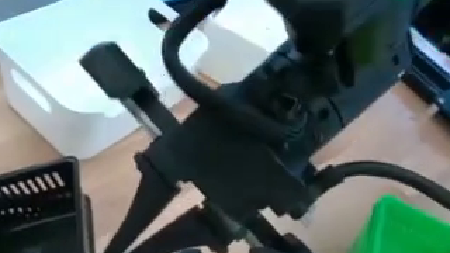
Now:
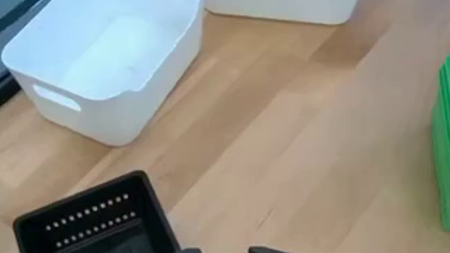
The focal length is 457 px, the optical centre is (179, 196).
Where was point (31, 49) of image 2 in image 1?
[25, 36]
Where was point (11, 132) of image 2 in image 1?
out of view
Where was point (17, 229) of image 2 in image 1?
out of view
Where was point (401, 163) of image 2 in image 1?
out of view
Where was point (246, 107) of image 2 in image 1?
hidden
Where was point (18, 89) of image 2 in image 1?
out of view
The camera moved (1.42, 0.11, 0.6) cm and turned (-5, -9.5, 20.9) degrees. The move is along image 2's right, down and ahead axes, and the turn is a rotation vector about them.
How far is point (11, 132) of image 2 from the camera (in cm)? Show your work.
Same point in image 1: out of view, so can't triangulate
Depth ≈ 49.0 cm
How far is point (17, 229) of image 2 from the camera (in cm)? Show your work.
Same point in image 1: out of view, so can't triangulate
Depth ≈ 35.9 cm
